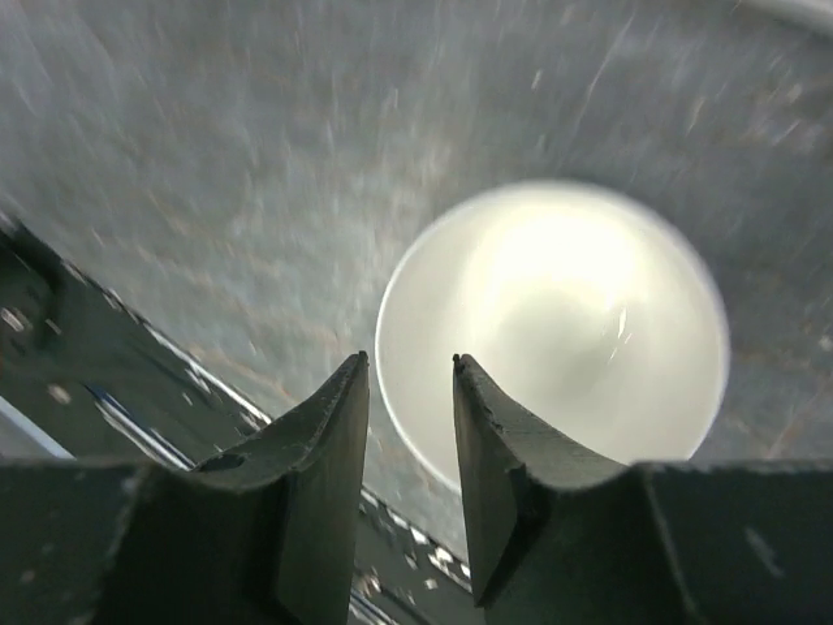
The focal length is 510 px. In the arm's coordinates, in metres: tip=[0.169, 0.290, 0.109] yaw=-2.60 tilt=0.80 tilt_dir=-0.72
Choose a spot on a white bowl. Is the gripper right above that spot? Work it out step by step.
White bowl: pixel (586, 305)
Spot straight below the gripper: (471, 322)
Gap right in the image ~ 0.051 m
Gap up in the image ~ 0.010 m
Image right, in the arm's axes = (cos(yaw), sin(yaw)) = (cos(-2.60), sin(-2.60)) = (-0.857, -0.516)
Image up, in the arm's axes = (-sin(yaw), cos(yaw)) = (0.516, -0.857)
Move = gap right * image right + gap up * image up = 0.051 * (-0.857, -0.516) + 0.010 * (0.516, -0.857) = (-0.039, -0.035) m
Target = tip + move = (0.169, 0.290) + (-0.039, -0.035) = (0.130, 0.255) m
Length of the move = sqrt((-0.039)**2 + (-0.035)**2) = 0.052 m
Lined up (within 0.02 m)? 0.052 >= 0.02, so no
